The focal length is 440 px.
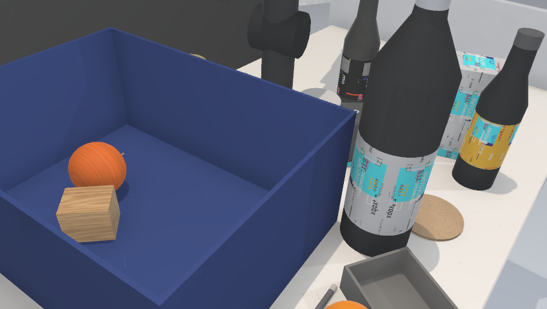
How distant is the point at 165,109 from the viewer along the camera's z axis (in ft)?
2.195

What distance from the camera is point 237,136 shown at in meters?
0.608

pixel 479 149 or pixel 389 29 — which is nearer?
pixel 479 149

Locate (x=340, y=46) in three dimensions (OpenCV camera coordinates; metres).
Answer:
(0.163, -0.261, 1.060)

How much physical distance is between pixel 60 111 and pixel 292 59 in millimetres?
339

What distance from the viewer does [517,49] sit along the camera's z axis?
1.776 ft

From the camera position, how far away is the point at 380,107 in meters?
0.429

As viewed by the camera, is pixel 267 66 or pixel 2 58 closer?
pixel 267 66

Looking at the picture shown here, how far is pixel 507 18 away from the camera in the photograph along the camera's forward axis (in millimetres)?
903

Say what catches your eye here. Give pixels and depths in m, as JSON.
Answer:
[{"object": "block", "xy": [89, 213], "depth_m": 0.508}, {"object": "coaster", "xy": [437, 219], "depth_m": 0.590}, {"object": "bottle", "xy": [400, 130], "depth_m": 0.428}]

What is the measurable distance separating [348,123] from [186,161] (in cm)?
29.3

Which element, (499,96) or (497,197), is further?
(497,197)

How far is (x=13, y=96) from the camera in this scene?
0.561 meters

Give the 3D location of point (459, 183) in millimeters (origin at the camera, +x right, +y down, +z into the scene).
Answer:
(280, 44, 659)

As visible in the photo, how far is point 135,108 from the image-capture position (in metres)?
0.714

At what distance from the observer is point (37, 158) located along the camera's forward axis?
0.623 metres

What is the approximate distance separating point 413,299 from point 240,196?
0.258 metres

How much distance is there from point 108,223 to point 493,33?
853 mm
